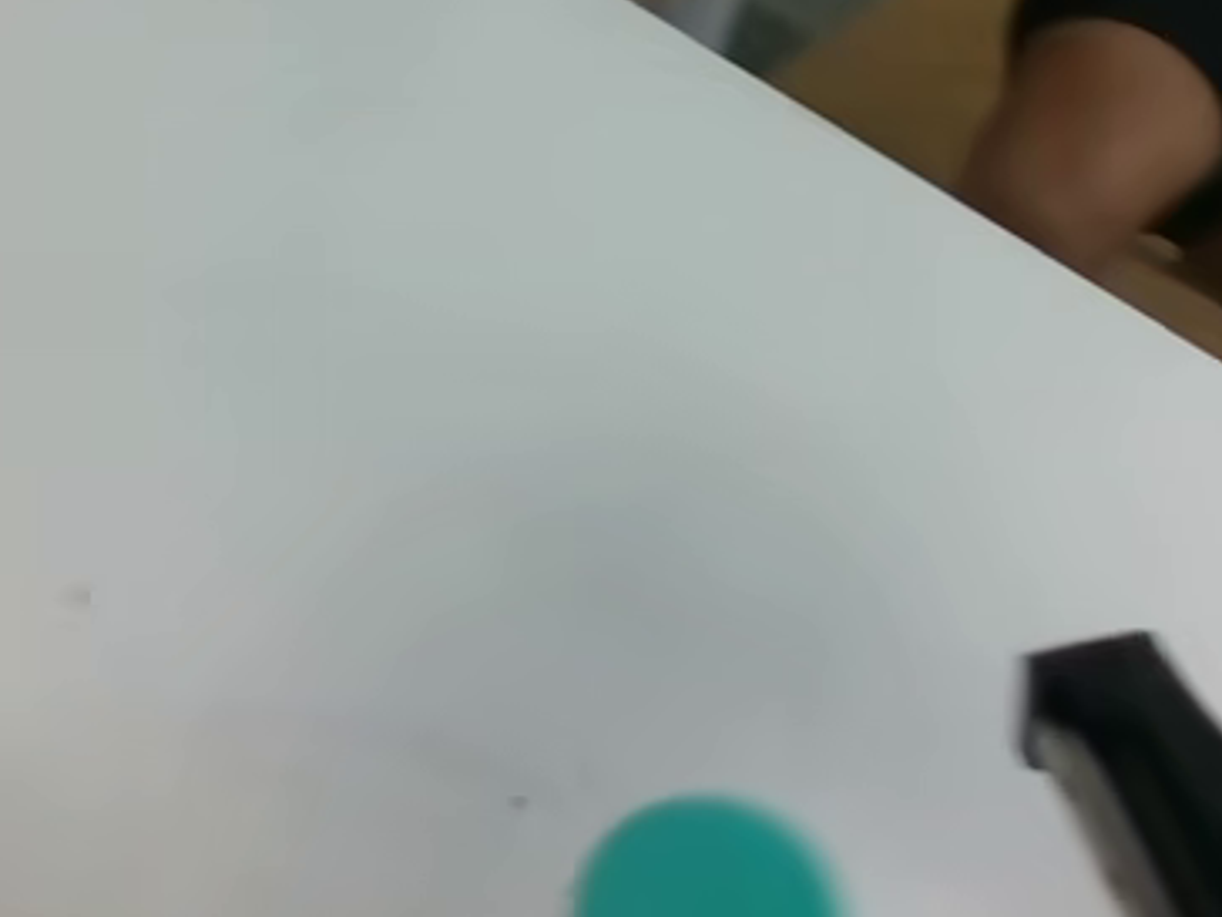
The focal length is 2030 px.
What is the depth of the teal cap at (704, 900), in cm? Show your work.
True size ≈ 1.9 cm
Endpoints: (575, 900), (837, 900)
Size in the image = 837 - 575 = 262 px
Depth = focal length × true size / size in the image = 2030 × 1.9 / 262 = 14.7 cm
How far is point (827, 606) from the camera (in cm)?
56.1
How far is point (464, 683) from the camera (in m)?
0.52
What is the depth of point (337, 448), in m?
0.57
